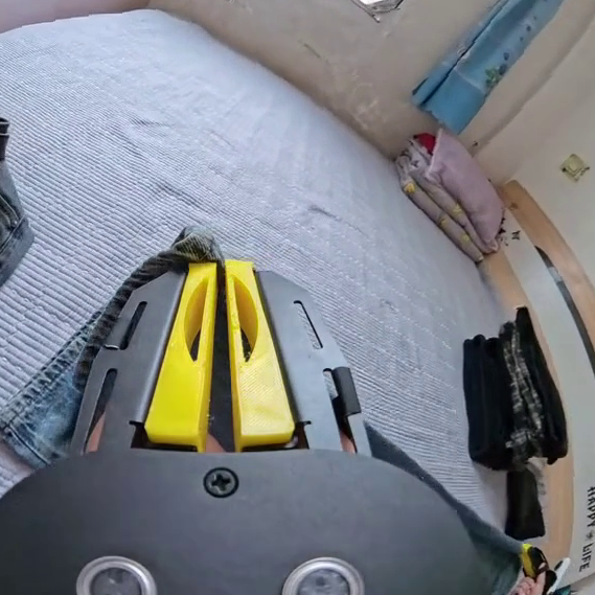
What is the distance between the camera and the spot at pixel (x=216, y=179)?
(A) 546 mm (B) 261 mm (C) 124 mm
A
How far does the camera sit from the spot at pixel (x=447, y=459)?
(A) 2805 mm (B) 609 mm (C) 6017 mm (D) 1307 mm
B
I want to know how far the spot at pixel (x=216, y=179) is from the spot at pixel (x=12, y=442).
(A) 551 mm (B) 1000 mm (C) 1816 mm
A
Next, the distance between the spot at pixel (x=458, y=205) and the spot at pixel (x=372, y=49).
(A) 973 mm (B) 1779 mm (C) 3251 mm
A
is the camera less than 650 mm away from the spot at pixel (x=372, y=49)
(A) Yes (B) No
B
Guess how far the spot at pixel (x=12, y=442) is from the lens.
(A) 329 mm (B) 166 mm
B
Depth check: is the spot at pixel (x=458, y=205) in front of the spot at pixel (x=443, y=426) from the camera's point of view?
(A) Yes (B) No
B
